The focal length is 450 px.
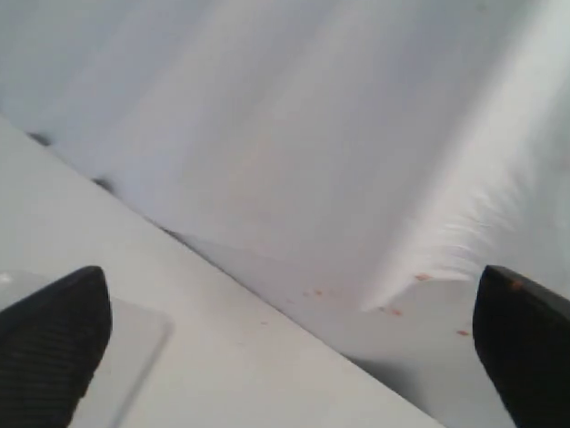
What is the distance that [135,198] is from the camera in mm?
765

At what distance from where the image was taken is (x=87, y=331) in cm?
11.0

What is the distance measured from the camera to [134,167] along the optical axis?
0.732m

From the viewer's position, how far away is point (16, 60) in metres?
0.808

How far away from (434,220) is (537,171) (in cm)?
10.0

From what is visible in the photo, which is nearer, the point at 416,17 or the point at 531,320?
the point at 531,320

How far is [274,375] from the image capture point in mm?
598

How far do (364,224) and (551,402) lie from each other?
41.5 centimetres

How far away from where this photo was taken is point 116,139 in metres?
0.727

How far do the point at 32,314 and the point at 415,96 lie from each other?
384 millimetres

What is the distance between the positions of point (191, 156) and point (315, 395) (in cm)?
36.4

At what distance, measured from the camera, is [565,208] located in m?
0.403

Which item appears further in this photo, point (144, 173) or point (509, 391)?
point (144, 173)

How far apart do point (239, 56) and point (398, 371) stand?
1.465ft

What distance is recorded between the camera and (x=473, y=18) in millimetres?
357

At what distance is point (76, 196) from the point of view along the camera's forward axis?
2.590ft

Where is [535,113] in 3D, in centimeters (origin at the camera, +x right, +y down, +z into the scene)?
(20.4, -8.2, 36.5)

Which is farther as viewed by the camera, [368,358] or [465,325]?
[368,358]

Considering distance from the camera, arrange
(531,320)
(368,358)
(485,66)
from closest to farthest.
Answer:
(531,320)
(485,66)
(368,358)

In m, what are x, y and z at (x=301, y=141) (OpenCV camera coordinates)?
(0.019, -0.083, 0.513)

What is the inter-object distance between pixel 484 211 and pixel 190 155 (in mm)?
396

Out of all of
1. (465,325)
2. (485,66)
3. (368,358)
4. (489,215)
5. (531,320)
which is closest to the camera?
(531,320)

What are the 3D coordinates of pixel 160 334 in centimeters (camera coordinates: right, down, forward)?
(-16.6, 16.0, 60.8)
